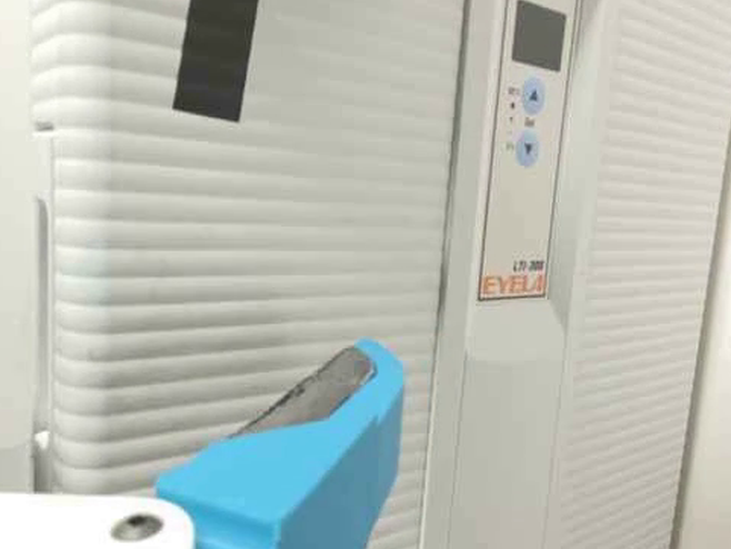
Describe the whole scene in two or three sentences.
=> A large off-white appliance with horizontally ribbed panels fills most of the view, with a black rectangle near the top left. A vertical control strip on it has a dark display, two light blue arrow buttons and an orange EYELA logo. In the foreground is a bright blue gripper finger with a grey pad, beside a white part with a screw.
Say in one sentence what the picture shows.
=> The picture shows a blue gripper finger in front of a white, ribbed EYELA machine with a small control panel.
Judging by depth only, is pixel (538, 28) nearer to the viewer than the door at (265, 212)?
=> no
How far is pixel (310, 148) from me, looking through this camera in inches? Tell me briefly.
=> 8.2 in or so.
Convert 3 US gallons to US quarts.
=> 12 quarts
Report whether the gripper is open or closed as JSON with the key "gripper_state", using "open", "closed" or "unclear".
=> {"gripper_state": "unclear"}
depth from camera for pixel (160, 108)
In inches, please. Answer in a sentence.
=> The depth is 7.2 in.
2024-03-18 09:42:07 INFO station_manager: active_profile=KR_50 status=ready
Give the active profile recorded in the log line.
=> KR_50
